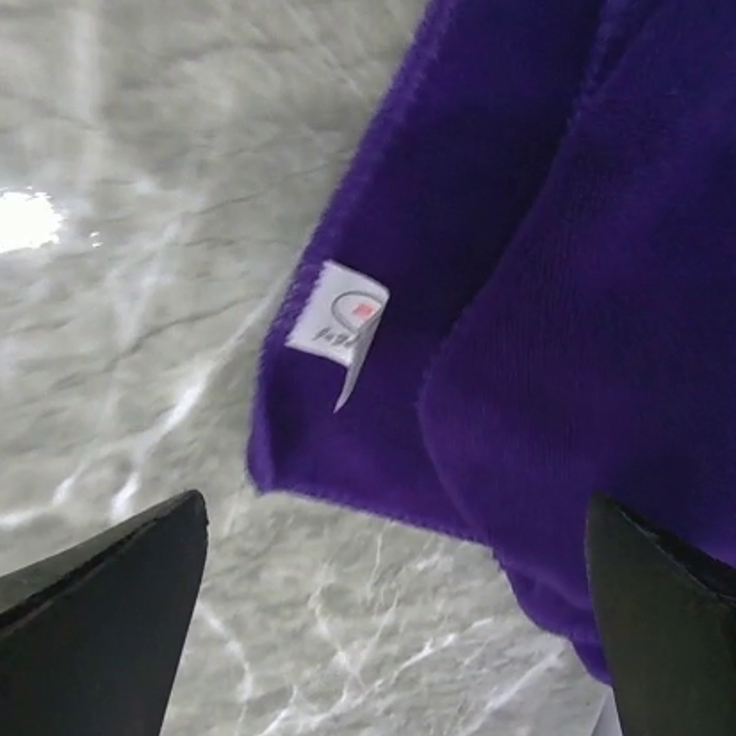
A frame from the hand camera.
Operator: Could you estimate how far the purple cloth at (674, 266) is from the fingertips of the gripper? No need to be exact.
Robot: 8 centimeters.
